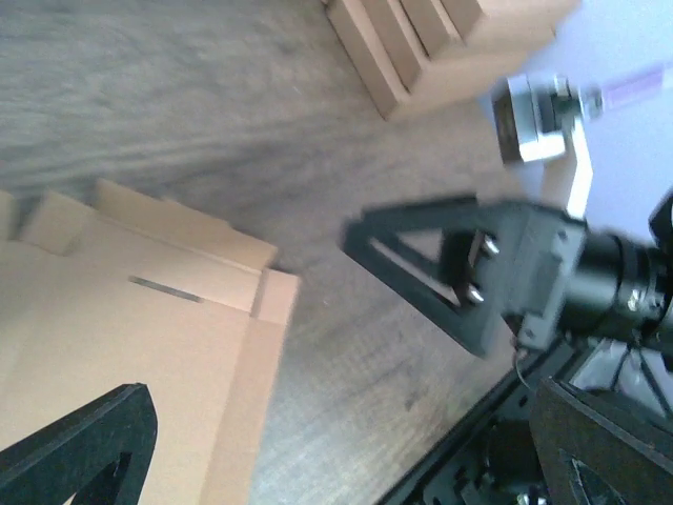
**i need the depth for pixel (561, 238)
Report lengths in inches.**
Approx. 6.9 in.

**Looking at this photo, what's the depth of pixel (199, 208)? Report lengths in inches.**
Approx. 12.8 in.

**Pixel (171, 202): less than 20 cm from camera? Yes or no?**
No.

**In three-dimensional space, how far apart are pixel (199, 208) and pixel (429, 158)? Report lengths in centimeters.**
Approx. 26.7 cm.

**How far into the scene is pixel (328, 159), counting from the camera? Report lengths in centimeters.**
Approx. 39.9 cm.

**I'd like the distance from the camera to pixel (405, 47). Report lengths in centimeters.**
Approx. 40.9 cm.

